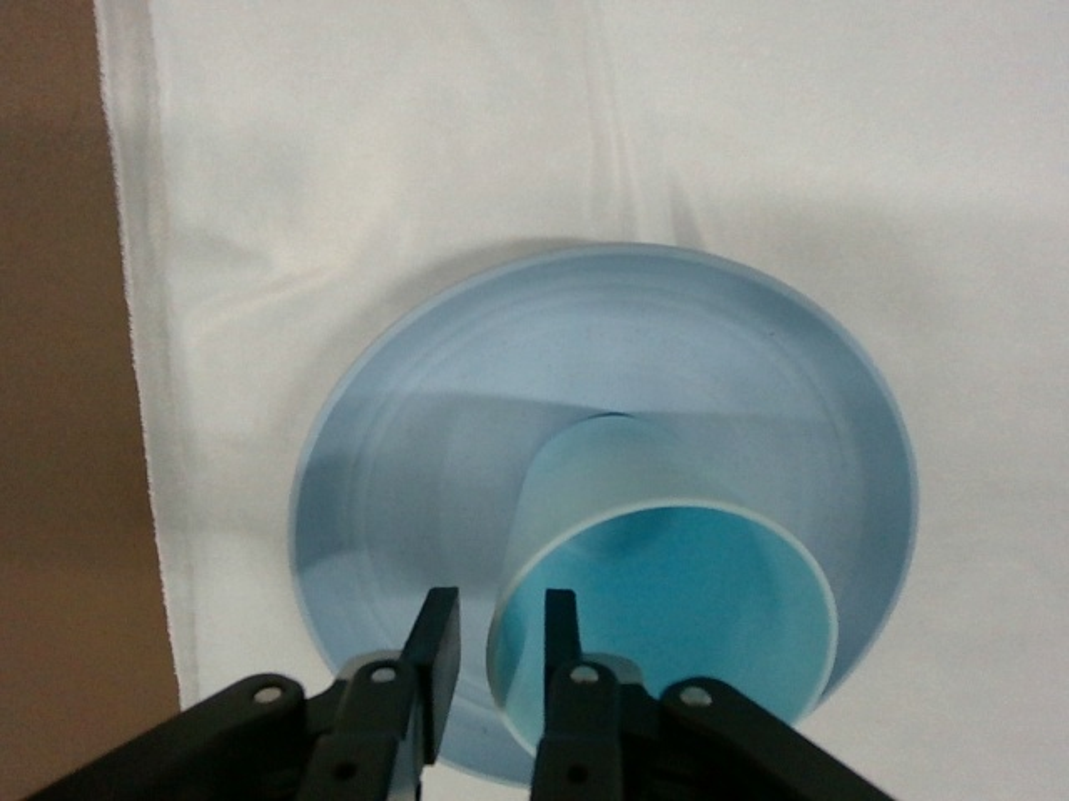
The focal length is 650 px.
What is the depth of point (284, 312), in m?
0.195
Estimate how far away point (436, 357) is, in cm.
19.5
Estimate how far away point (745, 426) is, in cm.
21.0
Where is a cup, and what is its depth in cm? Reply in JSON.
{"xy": [692, 584], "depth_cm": 19.4}
